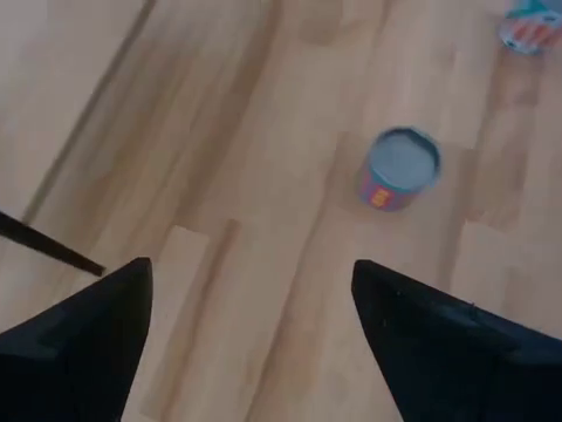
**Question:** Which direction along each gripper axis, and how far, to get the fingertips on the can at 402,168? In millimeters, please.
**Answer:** You'd move 151 mm right, 23 mm down and 244 mm forward.

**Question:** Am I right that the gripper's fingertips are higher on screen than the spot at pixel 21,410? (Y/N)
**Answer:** Y.

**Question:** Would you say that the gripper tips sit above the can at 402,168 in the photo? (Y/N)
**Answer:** N.

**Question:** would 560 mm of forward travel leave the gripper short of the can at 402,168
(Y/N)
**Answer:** N.

